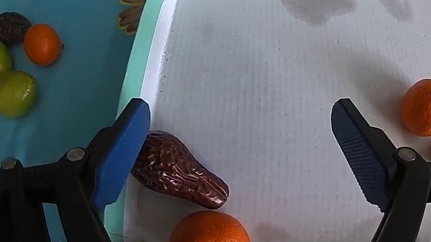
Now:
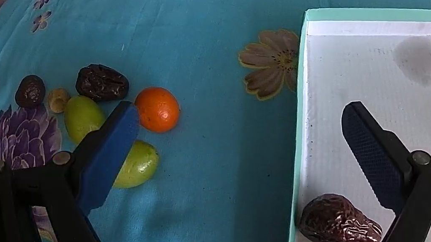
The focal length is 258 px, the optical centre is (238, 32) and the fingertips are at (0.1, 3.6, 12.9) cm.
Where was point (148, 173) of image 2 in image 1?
[27, 103]
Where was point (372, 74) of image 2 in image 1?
[247, 10]
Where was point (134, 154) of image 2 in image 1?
[12, 81]
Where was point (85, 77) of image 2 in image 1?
out of view
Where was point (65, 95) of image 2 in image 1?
out of view
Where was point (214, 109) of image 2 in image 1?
[88, 43]
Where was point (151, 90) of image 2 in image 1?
[37, 26]
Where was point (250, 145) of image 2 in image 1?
[109, 78]
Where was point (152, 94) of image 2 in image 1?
[36, 30]
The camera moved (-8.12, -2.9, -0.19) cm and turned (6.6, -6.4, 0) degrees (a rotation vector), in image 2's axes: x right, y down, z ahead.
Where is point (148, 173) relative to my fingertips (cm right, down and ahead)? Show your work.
In image 1: (27, 103)
Lens distortion: too large to triangulate
Depth by eye ≈ 15.2 cm
Right of the camera ≈ -6.3 cm
Down from the camera ≈ 9.8 cm
Offset = (right, down, depth) - fingertips = (-6.3, 9.8, 15.2) - (0.1, 3.6, 12.9) = (-6.4, 6.2, 2.3) cm
If I closed now, would that point be between the fingertips? no
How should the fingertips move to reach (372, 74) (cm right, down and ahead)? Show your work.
In image 1: (247, 10)
Lens distortion: too large to triangulate
Depth by eye ≈ 18.6 cm
Right of the camera ≈ 10.8 cm
Down from the camera ≈ 3.4 cm
Offset = (right, down, depth) - fingertips = (10.8, 3.4, 18.6) - (0.1, 3.6, 12.9) = (10.7, -0.2, 5.7) cm
If I closed now, would that point be between the fingertips? no
